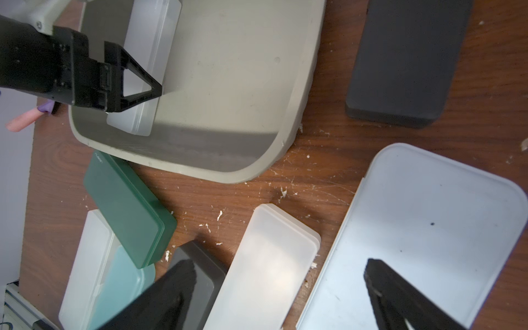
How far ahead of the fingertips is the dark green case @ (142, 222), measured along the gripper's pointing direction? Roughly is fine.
Roughly 12 centimeters.
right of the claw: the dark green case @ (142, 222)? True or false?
False.
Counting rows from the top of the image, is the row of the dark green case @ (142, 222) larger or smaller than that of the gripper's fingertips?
Smaller.
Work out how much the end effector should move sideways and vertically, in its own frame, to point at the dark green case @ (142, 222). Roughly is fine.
Left: 17 centimeters, down: 8 centimeters.
